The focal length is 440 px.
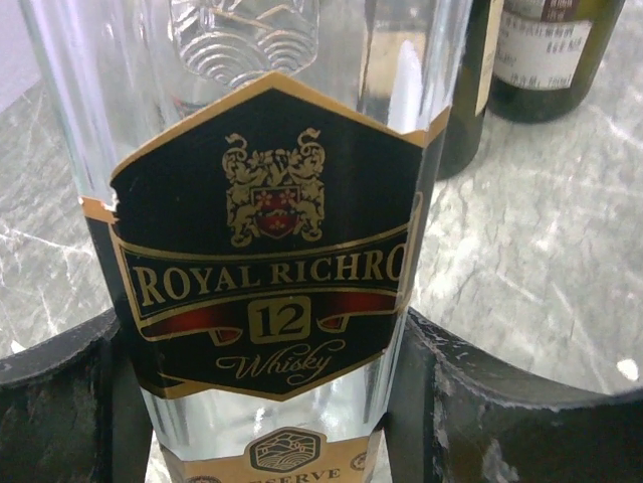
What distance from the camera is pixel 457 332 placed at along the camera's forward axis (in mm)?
258

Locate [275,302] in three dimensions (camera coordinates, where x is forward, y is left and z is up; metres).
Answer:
(0.075, 0.008, -0.011)

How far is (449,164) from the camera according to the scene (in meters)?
0.310

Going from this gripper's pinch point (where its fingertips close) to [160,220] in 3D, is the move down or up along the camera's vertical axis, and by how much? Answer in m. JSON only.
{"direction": "up", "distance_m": 0.022}

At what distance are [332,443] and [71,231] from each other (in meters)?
0.339

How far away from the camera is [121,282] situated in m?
0.071

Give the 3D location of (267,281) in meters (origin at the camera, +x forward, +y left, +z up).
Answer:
(0.072, 0.009, -0.007)

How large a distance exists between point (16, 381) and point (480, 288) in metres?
0.252

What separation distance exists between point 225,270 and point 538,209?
274 mm

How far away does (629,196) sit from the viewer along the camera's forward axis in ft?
0.942

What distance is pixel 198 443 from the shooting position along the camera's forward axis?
0.095 metres

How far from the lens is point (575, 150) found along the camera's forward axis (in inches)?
12.35

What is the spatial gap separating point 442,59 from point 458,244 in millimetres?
238

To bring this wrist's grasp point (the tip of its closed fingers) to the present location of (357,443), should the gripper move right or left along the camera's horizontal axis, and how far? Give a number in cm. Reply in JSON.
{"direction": "right", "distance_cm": 2.5}

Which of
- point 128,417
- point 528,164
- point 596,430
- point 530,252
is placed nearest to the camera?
point 596,430

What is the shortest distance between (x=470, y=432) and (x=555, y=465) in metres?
0.016

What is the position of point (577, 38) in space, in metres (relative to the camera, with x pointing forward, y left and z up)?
(0.270, -0.153, 0.122)

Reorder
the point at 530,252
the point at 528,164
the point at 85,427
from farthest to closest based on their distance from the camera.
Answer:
the point at 528,164, the point at 530,252, the point at 85,427

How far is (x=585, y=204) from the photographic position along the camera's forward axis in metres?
0.289

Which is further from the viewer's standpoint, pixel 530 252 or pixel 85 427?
pixel 530 252

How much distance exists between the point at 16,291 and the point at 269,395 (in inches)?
13.37

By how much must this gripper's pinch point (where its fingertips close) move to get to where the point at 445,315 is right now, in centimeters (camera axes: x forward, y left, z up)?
(11.6, -9.0, -2.6)

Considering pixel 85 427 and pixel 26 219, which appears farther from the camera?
pixel 26 219

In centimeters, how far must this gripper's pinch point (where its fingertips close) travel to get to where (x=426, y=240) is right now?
17.1

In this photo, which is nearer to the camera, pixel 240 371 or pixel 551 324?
pixel 240 371

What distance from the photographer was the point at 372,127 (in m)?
0.064

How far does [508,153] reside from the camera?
1.058 ft
